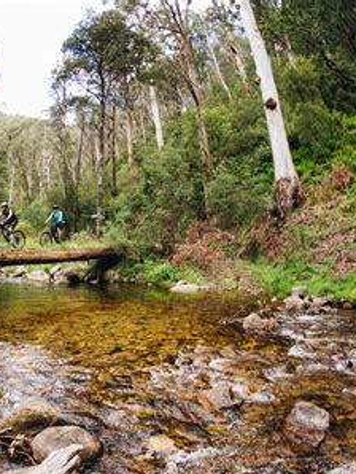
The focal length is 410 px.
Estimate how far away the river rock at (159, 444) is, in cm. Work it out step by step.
Opposite edges: (144, 444), (177, 447)
True span ≈ 27.5 cm
Span in the image = √((177 - 144)² + (447 - 444)²) = 33 px
Distance = focal length · true span / span in the image = 410 · 27.5 / 33 = 341.7 cm
